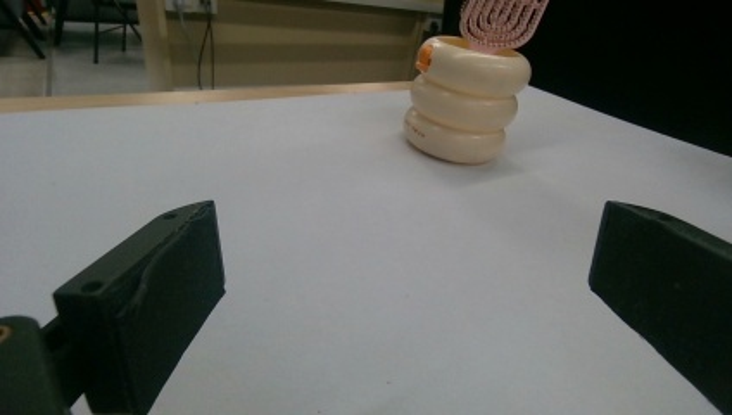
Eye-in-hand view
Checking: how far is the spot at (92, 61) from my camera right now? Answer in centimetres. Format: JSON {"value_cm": 258.2}
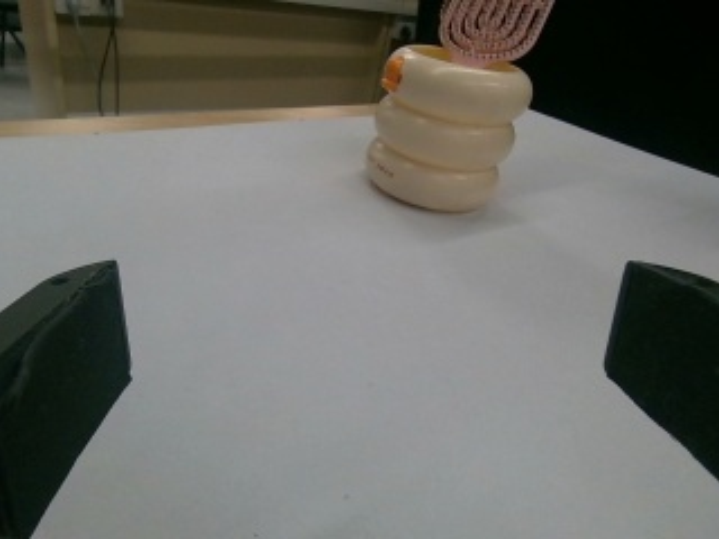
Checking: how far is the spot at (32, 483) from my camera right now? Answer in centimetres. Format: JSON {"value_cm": 6.0}
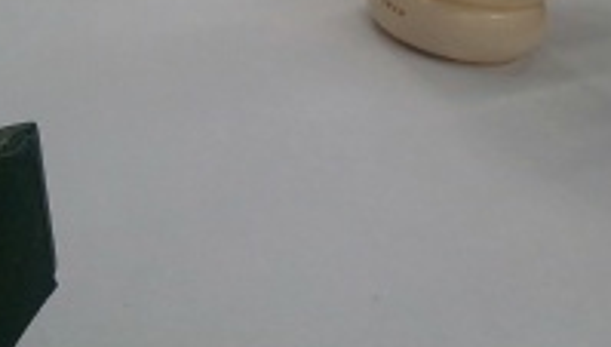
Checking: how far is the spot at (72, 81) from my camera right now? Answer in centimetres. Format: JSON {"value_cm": 28.5}
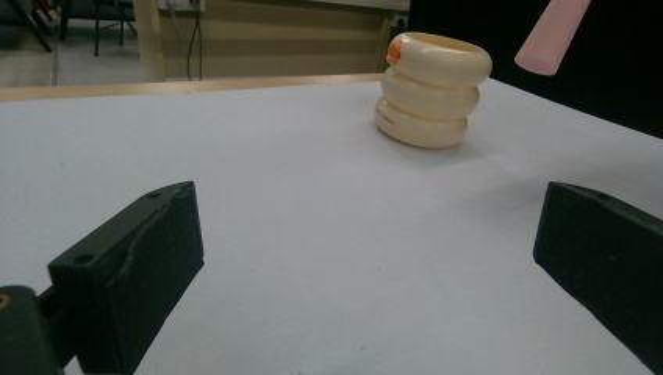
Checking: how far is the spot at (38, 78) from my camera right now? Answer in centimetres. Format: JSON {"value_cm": 206.1}
